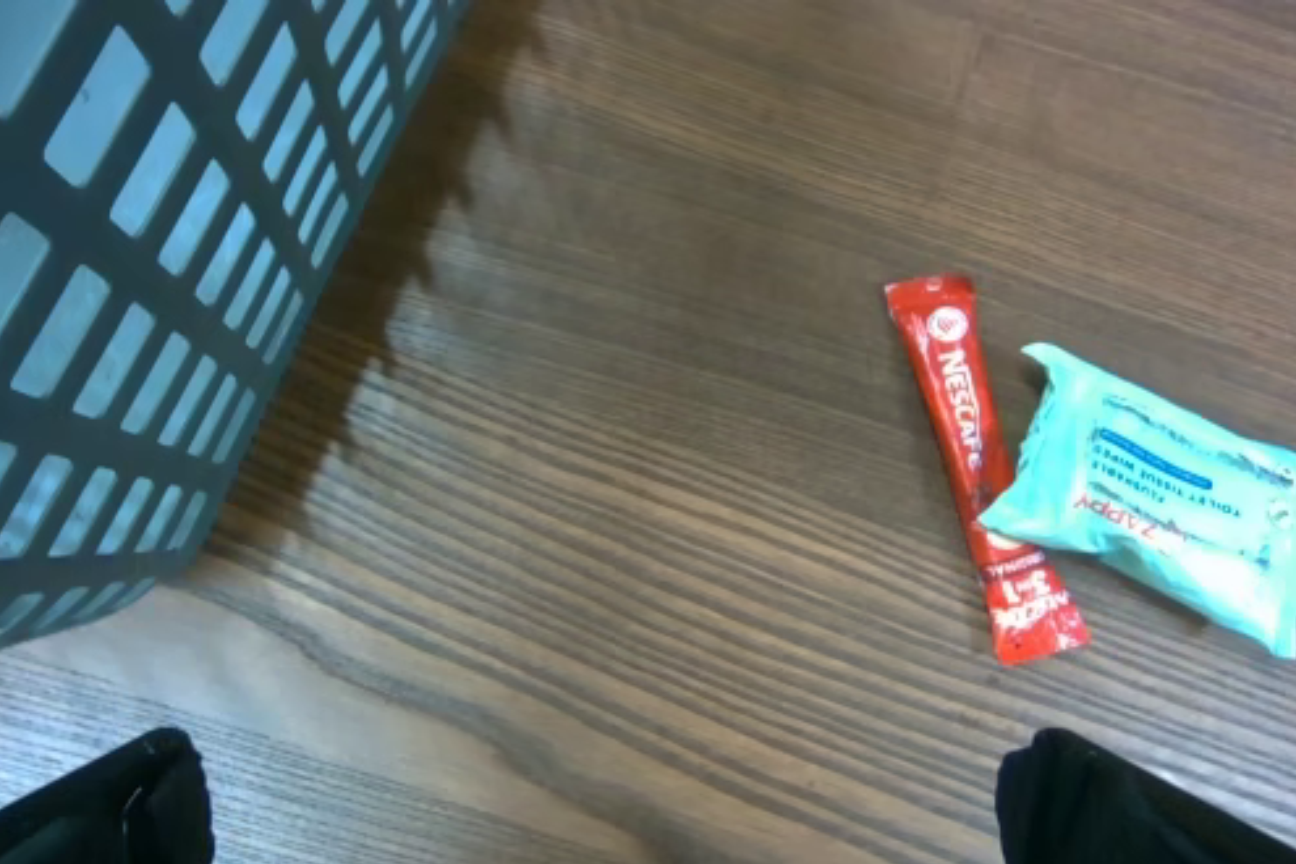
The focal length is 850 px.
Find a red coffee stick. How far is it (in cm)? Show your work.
Pixel: (933, 302)
Edge pixels: (920, 278), (1046, 656)
Apparent size = sqrt((1046 - 920)^2 + (656 - 278)^2) = 398 px
Physical size: about 15.4 cm
Depth = focal length * physical size / apparent size = 850 * 15.4 / 398 = 32.9 cm
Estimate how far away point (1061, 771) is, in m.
0.089
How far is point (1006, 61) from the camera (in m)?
0.362
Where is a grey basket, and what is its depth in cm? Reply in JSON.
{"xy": [77, 168], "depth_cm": 14.9}
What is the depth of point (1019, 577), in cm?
32.1
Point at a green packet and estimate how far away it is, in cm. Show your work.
Pixel: (1148, 488)
Edge pixels: (1131, 574), (1194, 416)
Apparent size = sqrt((1194 - 1131)^2 + (574 - 416)^2) = 170 px
Physical size: about 6.5 cm
Depth = focal length * physical size / apparent size = 850 * 6.5 / 170 = 32.5 cm
